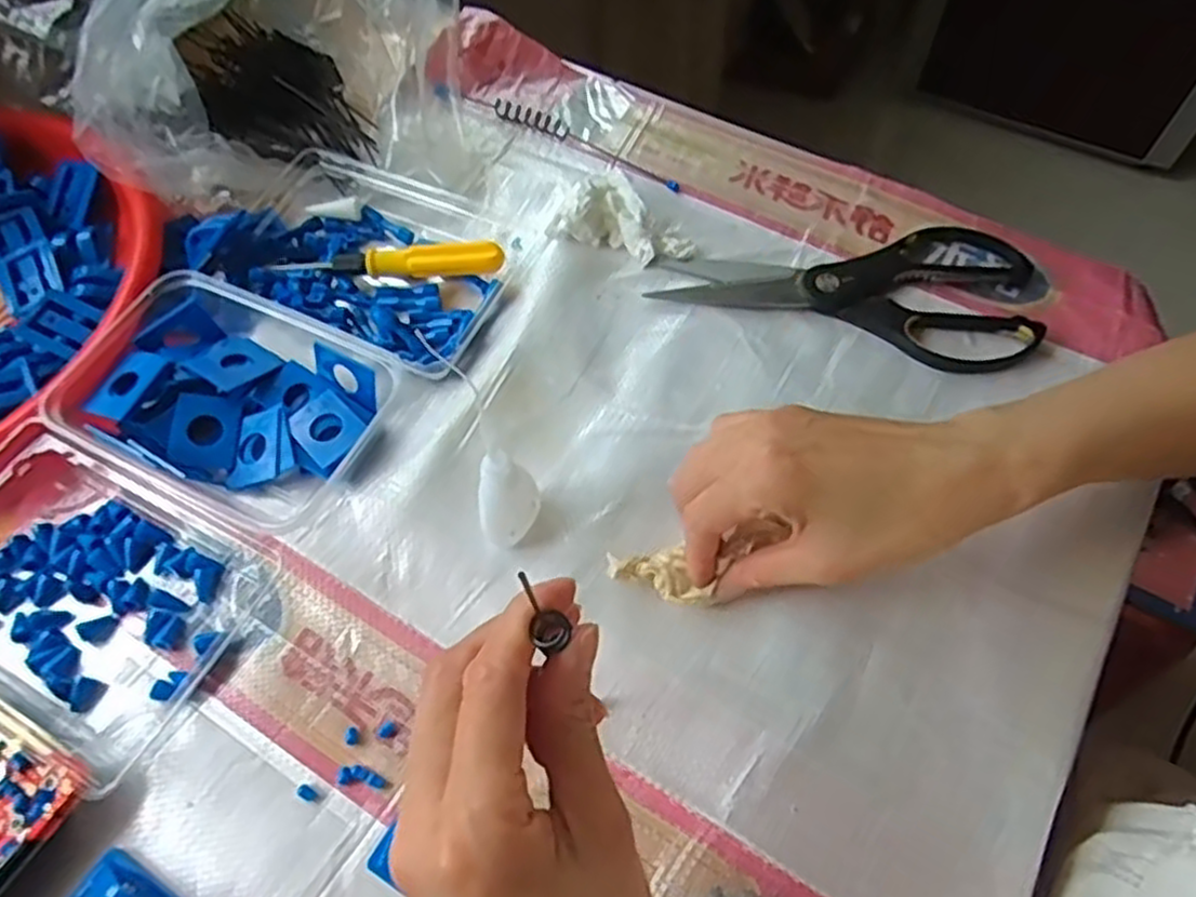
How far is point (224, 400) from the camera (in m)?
0.404
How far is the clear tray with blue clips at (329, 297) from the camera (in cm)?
47.4
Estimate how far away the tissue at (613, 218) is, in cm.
48.4
